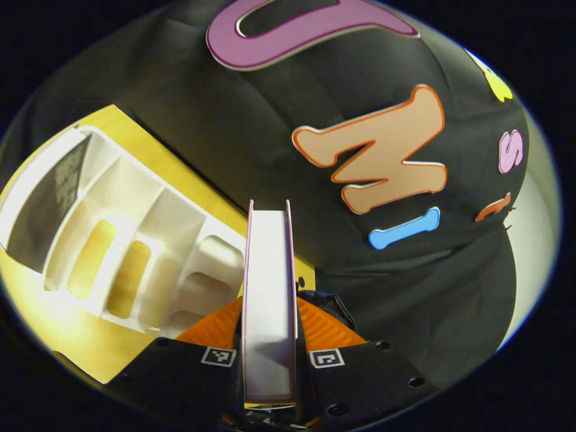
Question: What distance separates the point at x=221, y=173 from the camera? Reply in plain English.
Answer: Around 0.493 m.

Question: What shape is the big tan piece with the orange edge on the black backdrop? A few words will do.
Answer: Like the letter M

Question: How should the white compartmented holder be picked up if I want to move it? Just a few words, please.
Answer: Grip its outer sides, keep it level

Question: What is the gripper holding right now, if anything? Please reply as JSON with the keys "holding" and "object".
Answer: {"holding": true, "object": "book"}

